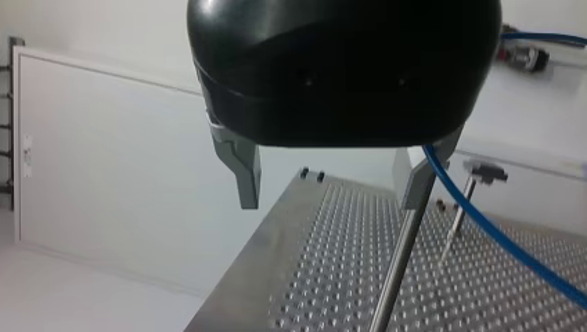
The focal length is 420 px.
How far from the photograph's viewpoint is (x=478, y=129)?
1364mm

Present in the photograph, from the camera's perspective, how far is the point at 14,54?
1.309 m

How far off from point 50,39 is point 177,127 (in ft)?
2.283

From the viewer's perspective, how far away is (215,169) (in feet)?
4.245

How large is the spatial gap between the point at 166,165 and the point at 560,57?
1.244m

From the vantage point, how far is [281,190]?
1.273 m

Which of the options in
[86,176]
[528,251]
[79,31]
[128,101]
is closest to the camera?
[528,251]

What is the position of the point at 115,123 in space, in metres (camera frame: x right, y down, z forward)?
(-0.567, -0.172, 1.311)

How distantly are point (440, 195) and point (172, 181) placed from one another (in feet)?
2.666

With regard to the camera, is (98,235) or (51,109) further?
(98,235)

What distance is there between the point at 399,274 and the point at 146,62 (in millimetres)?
1437

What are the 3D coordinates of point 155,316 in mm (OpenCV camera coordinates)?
(-440, 423, 1304)

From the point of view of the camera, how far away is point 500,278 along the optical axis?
48.8cm

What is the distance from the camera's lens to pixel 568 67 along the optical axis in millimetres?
1273

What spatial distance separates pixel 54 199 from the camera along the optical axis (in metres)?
1.425

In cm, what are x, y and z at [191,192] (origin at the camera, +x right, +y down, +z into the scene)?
(-33.7, 4.4, 133.0)

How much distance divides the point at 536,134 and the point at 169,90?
1145mm

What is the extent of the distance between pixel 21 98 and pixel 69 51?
24.2cm

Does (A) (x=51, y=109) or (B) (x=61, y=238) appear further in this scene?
(B) (x=61, y=238)

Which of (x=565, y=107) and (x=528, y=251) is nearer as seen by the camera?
(x=528, y=251)

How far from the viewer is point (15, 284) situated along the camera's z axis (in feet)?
4.271

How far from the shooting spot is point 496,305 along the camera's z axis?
0.425 meters

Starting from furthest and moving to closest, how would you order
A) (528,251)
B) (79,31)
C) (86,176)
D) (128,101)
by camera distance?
1. (79,31)
2. (86,176)
3. (128,101)
4. (528,251)
